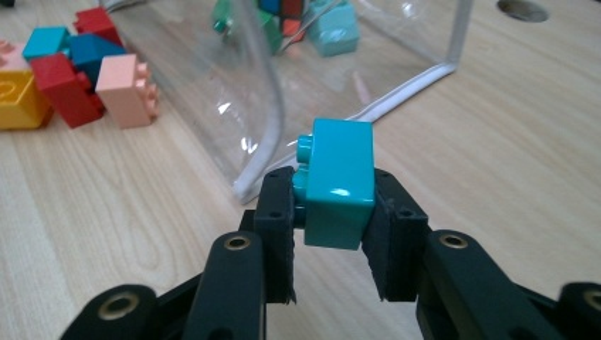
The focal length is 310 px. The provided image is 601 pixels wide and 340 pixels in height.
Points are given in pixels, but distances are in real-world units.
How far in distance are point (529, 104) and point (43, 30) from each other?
34.2 centimetres

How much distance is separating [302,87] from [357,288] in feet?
0.475

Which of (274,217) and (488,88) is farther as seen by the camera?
(488,88)

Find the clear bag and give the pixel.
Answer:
(213, 78)

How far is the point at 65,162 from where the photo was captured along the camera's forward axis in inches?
7.07

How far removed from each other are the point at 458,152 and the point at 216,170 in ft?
0.497

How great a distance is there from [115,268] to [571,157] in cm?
27.4

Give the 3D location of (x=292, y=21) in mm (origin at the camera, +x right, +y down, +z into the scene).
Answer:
(-6, -119, 247)

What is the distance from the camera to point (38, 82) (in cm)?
17.2

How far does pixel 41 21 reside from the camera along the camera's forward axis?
265 mm

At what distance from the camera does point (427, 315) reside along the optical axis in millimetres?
68

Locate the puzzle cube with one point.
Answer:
[282,6]

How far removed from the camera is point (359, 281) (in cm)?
14.6

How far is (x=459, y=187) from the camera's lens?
0.592ft

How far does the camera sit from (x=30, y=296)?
0.448ft

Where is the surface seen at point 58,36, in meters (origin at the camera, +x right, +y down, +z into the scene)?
(-0.156, -0.087, 0.198)

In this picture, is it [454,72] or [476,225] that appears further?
[454,72]

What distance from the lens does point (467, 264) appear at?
0.061 m

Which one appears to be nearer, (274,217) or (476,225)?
(274,217)
